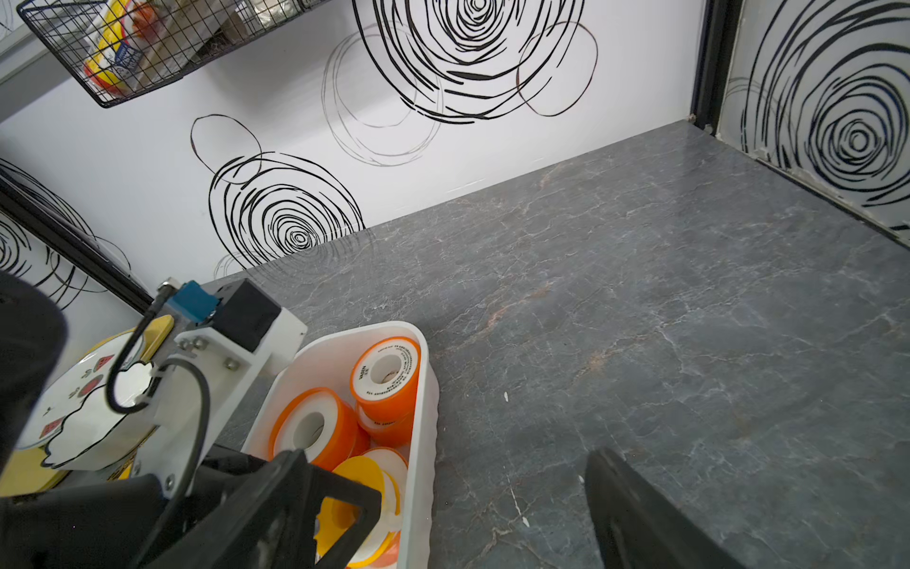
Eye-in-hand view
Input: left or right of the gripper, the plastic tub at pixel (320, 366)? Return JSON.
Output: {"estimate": "left"}
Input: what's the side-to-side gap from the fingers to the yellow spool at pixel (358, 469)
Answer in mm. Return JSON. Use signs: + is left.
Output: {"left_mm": 65}
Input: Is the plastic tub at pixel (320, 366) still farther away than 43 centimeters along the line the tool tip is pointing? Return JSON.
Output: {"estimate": false}
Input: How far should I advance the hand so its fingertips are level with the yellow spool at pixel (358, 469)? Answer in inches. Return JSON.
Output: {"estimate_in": 3.5}
